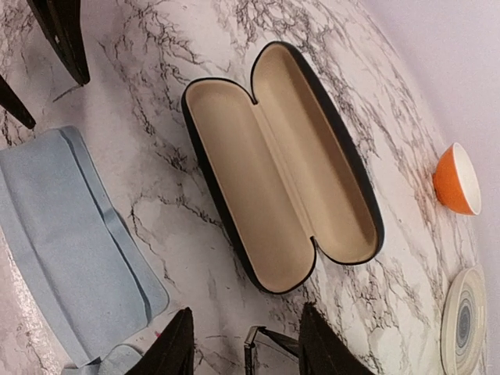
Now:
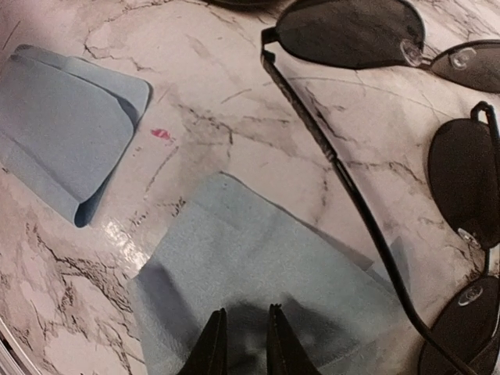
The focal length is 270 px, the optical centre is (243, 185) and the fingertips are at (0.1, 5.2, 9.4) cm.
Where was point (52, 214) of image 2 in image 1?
[53, 339]
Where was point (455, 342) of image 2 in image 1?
out of view
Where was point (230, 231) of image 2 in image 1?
out of view
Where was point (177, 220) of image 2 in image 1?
out of view
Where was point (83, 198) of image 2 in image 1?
[93, 357]
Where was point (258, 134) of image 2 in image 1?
[216, 365]
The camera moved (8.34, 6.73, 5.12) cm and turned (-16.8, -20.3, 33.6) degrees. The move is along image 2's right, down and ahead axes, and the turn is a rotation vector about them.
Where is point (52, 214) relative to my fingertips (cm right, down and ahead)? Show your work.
Same point in image 1: (53, 339)
Lens distortion: significant, but it mostly cancels in the depth
Without the rotation = (53, 339) rotated by (16.8, 20.3, -33.6) degrees = (249, 275)
Disparity in x = 249 - 52 = 197 px
Pixels from centre = 249 - 243 = 6 px
Depth = (focal length * move right - pixels from centre * move ahead) / disparity = (270 * 8.34 - 6 * 5.12) / 197 = (2251.8 - 30.72) / 197 = 2221.08 / 197 = 11.3 cm
Right of the camera: about -9.7 cm
Down from the camera: about 1.4 cm
From the fingertips = (right, down, depth) - fingertips = (-9.7, 1.4, 11.3) - (0.1, 5.2, 9.4) = (-9.8, -3.8, 1.9) cm
Between the fingers? no
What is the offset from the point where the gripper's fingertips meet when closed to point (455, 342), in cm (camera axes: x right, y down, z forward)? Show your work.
Same point in image 1: out of view, so can't triangulate
Depth by eye: about 8.0 cm
Right of the camera: about 9.5 cm
Down from the camera: about 7.0 cm
From the fingertips = (right, down, depth) - fingertips = (9.5, 7.0, 8.0) - (0.1, 5.2, 9.4) = (9.4, 1.8, -1.4) cm
Between the fingers? no
